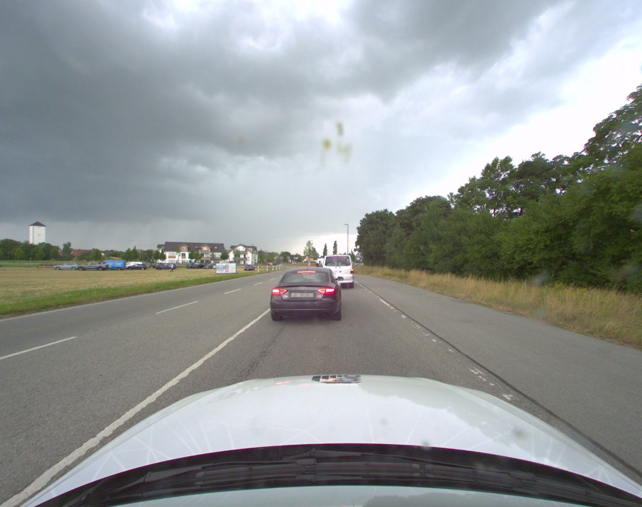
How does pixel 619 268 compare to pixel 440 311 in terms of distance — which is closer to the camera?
pixel 440 311

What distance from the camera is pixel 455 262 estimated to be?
24779mm

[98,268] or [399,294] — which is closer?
[399,294]

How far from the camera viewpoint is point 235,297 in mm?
13715

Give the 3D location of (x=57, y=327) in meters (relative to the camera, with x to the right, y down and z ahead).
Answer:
(-6.55, 1.83, 7.71)

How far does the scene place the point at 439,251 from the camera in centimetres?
2684

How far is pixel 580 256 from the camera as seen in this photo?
14.6 m

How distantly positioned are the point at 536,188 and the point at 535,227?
18.0 m

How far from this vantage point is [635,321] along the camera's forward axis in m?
6.26

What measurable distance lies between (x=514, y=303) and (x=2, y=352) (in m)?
13.6

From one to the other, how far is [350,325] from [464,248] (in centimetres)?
2014

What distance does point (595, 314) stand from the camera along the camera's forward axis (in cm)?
727

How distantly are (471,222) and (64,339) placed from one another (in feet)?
72.4

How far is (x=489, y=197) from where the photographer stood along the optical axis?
3517 centimetres

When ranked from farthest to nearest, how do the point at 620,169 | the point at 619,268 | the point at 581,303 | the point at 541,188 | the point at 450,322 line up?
the point at 541,188, the point at 619,268, the point at 620,169, the point at 581,303, the point at 450,322

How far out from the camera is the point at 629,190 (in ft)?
33.2

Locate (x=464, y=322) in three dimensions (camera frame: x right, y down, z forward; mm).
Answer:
(3656, 1744, 7458)

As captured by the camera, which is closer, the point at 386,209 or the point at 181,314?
the point at 181,314

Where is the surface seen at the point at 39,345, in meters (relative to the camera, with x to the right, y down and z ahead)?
(-5.40, 1.76, 5.95)

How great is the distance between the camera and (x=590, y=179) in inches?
471

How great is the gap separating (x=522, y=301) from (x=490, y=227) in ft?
39.7

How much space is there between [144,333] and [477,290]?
509 inches

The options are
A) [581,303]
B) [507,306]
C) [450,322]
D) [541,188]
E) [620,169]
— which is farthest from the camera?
[541,188]
